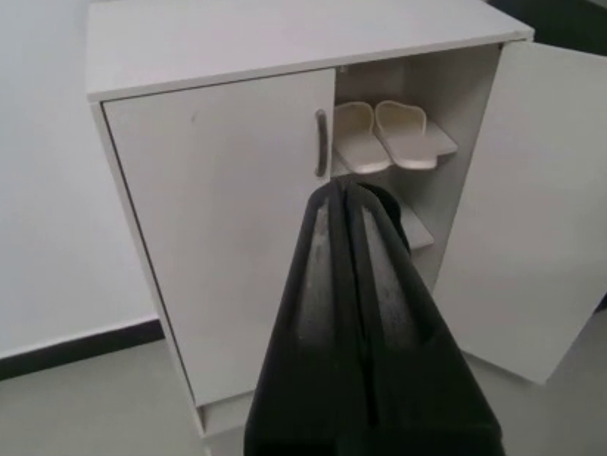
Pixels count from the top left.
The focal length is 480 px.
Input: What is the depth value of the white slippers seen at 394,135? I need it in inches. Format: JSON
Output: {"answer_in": 29.5}
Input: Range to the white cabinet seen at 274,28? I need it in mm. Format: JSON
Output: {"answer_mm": 555}
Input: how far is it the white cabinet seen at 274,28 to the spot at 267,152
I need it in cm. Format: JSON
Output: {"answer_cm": 14.6}
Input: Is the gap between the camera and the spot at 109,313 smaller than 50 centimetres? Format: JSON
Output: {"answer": false}
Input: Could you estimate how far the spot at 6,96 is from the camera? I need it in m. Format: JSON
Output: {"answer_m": 0.687}
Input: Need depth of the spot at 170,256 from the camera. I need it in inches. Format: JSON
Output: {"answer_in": 23.8}
